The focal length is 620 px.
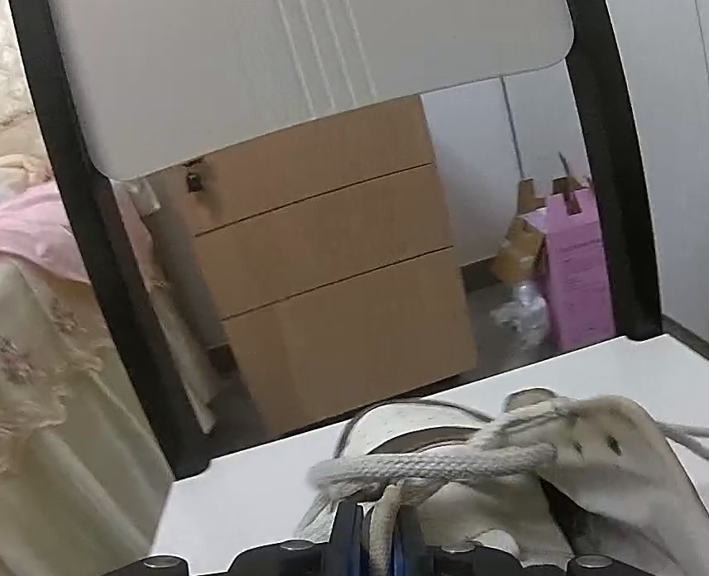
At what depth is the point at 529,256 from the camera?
1.119m

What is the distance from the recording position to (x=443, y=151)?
1422mm

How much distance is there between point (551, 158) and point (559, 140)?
0.070 m

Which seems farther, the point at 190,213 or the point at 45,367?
the point at 190,213

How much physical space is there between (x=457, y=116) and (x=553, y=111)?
27.7 cm

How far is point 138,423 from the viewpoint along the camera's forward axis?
0.697 metres

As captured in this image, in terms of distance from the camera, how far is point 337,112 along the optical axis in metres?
0.345

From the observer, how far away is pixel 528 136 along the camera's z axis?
4.438 ft

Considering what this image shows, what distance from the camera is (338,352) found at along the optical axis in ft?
3.418

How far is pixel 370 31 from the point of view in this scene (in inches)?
13.25

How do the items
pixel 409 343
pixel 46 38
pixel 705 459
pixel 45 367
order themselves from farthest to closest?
1. pixel 409 343
2. pixel 45 367
3. pixel 46 38
4. pixel 705 459

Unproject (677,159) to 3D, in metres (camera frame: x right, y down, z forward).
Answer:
(0.483, -0.208, 0.835)

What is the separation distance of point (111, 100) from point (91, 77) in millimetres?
20

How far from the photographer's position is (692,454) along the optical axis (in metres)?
0.263

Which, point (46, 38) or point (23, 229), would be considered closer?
point (46, 38)

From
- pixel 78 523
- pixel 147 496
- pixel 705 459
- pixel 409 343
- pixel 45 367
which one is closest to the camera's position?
pixel 705 459

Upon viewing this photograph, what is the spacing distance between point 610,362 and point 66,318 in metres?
0.575

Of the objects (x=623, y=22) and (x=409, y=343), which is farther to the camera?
(x=409, y=343)

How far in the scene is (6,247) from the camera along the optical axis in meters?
0.604

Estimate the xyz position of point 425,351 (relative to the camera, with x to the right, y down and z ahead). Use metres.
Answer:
(0.123, 0.109, 1.070)

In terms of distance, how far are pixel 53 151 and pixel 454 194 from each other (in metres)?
1.202

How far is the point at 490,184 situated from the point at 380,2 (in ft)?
3.851

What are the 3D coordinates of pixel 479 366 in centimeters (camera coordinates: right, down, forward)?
(23.2, 14.3, 113.2)
